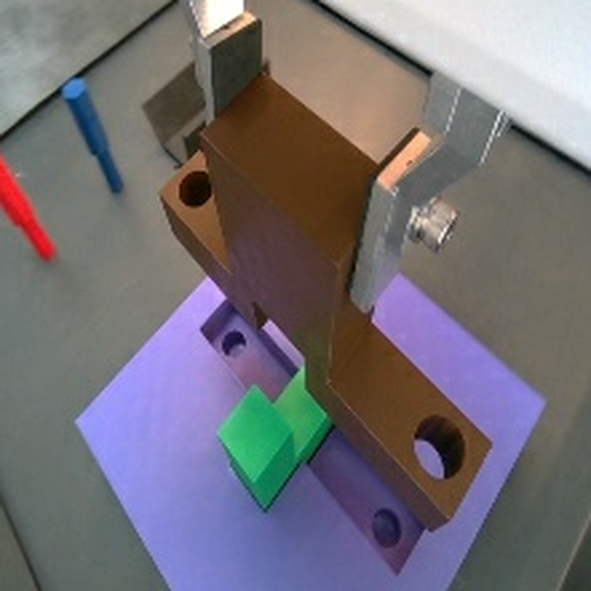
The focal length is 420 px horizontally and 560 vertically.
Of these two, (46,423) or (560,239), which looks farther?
(560,239)

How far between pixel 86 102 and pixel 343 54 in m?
0.309

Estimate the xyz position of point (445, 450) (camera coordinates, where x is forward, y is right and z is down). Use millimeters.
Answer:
(217, 76, 59)

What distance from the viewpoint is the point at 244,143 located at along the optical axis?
0.156 m

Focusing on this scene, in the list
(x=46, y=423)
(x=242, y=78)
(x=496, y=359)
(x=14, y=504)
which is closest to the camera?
(x=242, y=78)

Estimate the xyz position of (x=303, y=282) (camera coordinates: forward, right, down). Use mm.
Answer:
(160, 3, -4)

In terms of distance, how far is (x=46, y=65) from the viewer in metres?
0.512

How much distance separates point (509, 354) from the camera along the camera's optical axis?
357mm

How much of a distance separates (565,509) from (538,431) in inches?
1.68

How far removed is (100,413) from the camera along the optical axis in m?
0.291

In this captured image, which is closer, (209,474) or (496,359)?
(209,474)

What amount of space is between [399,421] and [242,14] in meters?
0.147

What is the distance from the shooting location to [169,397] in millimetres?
295

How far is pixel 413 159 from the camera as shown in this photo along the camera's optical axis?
123 mm

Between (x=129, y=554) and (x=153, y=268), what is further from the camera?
(x=153, y=268)

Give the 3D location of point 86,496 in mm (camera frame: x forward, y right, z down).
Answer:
(321, -166, 120)

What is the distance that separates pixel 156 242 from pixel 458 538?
328mm

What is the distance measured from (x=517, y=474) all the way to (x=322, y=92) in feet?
1.181

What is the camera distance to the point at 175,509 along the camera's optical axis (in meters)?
0.264

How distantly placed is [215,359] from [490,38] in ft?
0.875

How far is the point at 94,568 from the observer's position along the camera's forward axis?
11.83 inches

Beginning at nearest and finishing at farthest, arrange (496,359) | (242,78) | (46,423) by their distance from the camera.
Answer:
(242,78), (496,359), (46,423)

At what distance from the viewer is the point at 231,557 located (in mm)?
252
